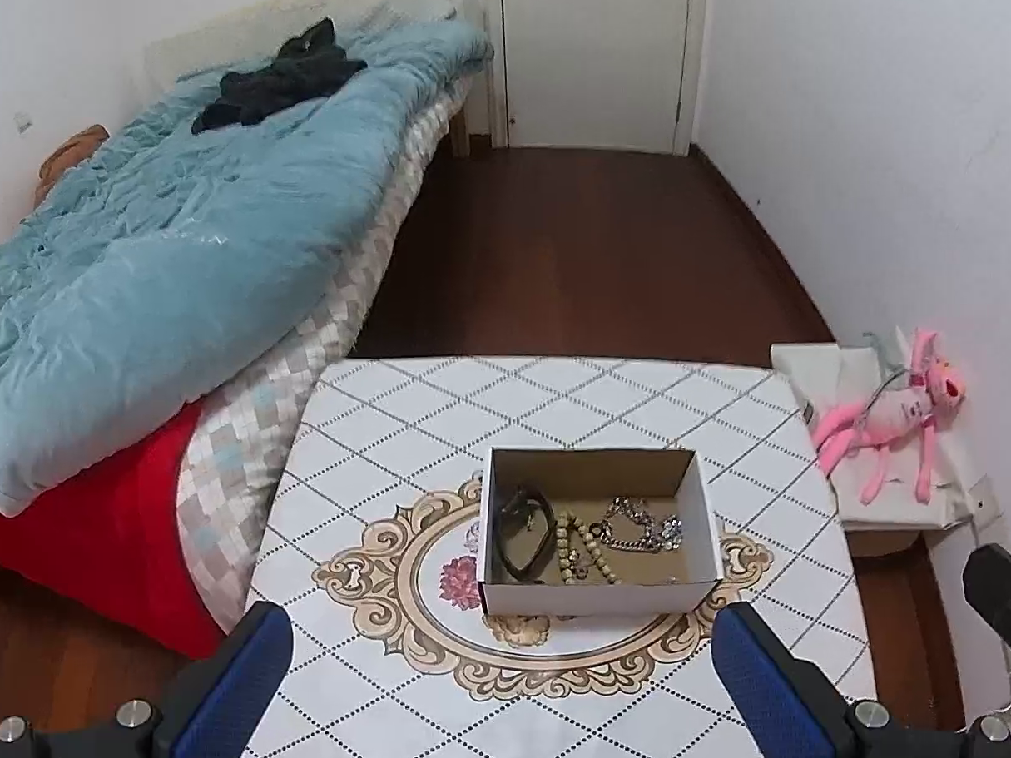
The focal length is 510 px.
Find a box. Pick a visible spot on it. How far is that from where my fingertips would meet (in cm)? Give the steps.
Where the fingertips would meet: at (498, 589), depth ≈ 13.1 cm
Box: at (579, 482), depth ≈ 44.5 cm
Ahead = object depth − fingertip depth = 44.5 − 13.1 = 31.4 cm
Right of the fingertips ≈ 7.1 cm
Down from the fingertips ≈ -1.2 cm
Distance = √(ahead² + right² + down²) = √(31.4² + 7.1² + (-1.2)²) = 32.2 cm
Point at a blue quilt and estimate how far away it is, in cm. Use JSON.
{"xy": [172, 253], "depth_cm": 46.7}
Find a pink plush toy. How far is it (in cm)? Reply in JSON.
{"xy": [879, 422], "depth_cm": 76.2}
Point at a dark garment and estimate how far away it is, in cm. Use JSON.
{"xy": [311, 65], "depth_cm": 110.1}
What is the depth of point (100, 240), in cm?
74.0
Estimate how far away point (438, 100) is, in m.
1.226
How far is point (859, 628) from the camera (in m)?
0.365
